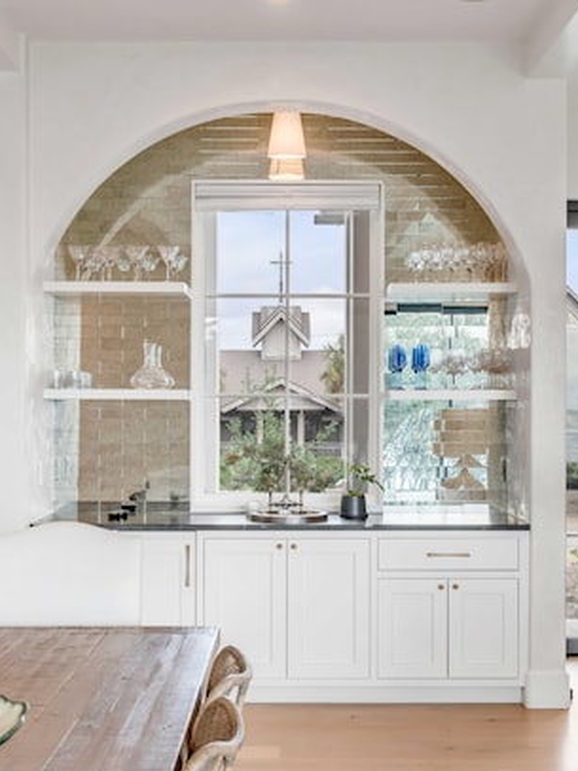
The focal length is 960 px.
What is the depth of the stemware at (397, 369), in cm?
477.0
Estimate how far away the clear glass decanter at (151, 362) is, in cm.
477.7
